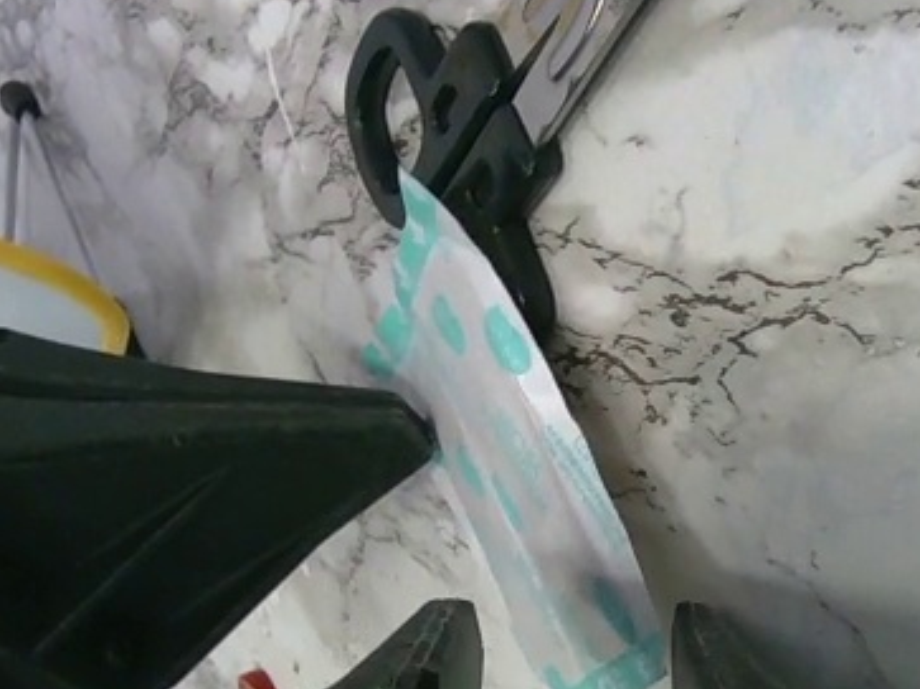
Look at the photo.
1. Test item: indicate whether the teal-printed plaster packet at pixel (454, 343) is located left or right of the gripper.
left
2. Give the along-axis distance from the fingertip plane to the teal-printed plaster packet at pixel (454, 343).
~1.9in
